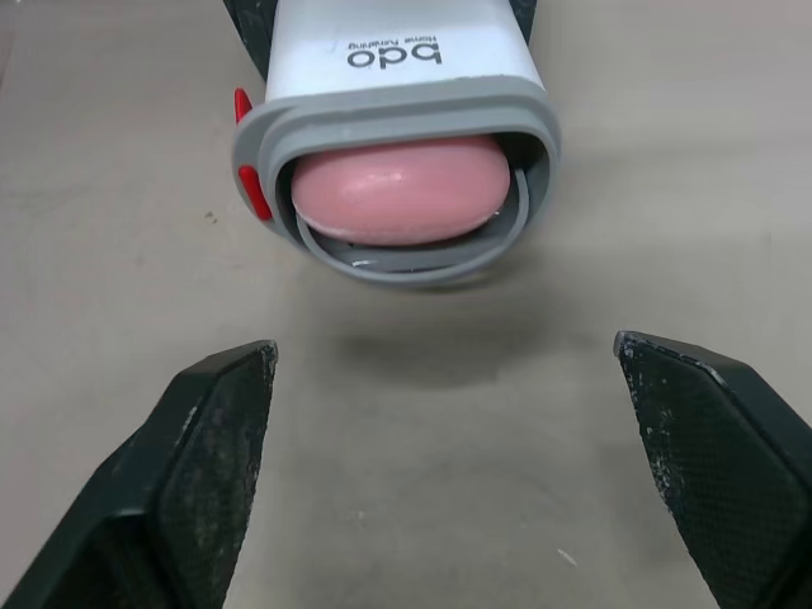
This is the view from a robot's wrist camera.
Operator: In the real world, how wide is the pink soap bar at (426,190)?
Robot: 2.0 cm
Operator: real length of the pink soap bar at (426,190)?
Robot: 4.4 cm
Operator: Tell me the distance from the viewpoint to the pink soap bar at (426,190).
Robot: 9.7 cm
